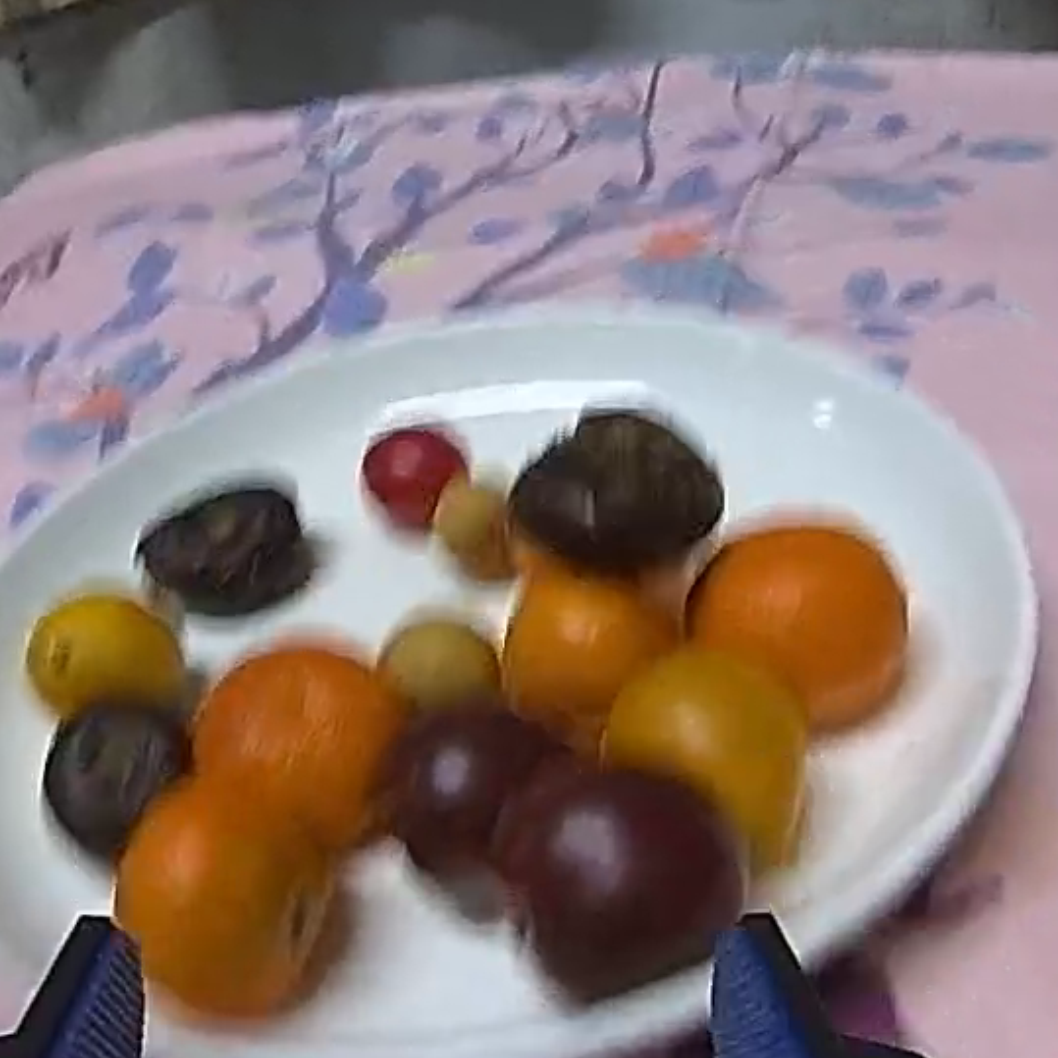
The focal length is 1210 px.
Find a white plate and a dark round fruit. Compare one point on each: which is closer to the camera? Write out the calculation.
White plate: pixel (428, 1002), depth ~ 20.9 cm
Dark round fruit: pixel (112, 754), depth ~ 24.4 cm
Compare the depths: 20.9 < 24.4
Answer: white plate
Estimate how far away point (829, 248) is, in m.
0.41
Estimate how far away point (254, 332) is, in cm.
46.6
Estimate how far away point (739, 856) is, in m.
0.18
